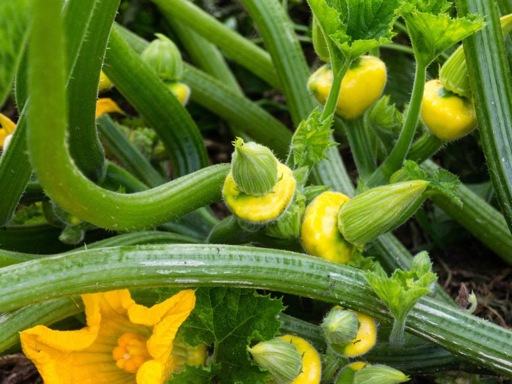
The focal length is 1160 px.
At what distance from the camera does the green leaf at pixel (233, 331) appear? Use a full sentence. The camera sees the green leaf at pixel (233, 331) at a depth of 26.5 inches.
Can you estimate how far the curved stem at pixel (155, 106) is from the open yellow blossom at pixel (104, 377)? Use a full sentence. Measured point to point, the open yellow blossom at pixel (104, 377) and the curved stem at pixel (155, 106) are 7.6 inches apart.
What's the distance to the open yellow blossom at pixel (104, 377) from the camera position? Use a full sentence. The depth at the open yellow blossom at pixel (104, 377) is 26.6 inches.
